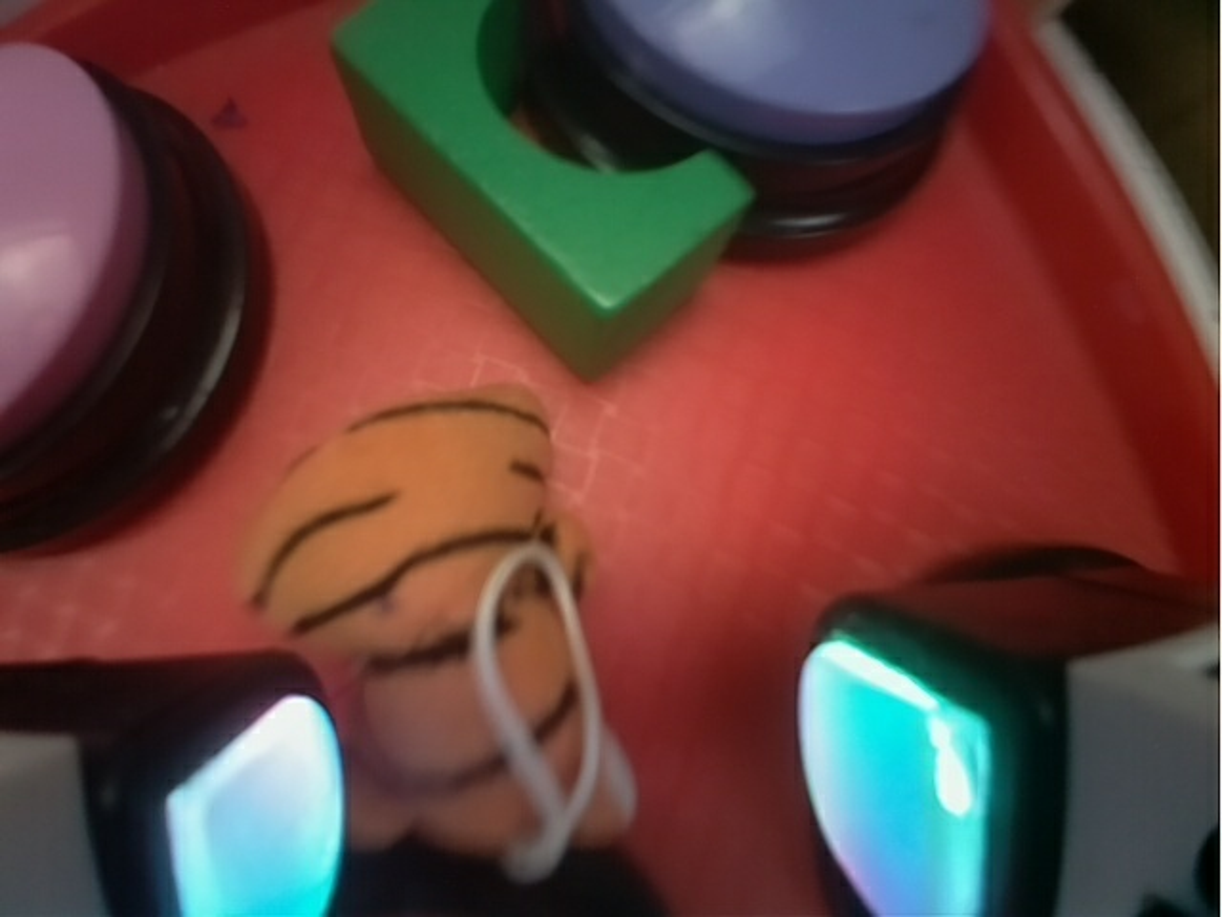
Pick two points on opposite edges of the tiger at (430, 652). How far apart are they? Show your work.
Actual size ~ 5.3 cm
Endpoints: (387, 410), (467, 852)
Size in the image = sqrt((467 - 387)**2 + (852 - 410)**2) = 449 px
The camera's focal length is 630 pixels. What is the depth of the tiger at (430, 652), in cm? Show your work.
Depth = focal length * actual size / size in the image = 630 * 5.3 / 449 = 7.4 cm
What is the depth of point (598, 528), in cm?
10.9
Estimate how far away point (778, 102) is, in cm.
8.7
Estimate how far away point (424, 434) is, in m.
0.076
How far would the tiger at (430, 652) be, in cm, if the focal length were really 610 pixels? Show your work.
Depth = focal length * actual size / size in the image = 610 * 5.3 / 449 = 7.2 cm
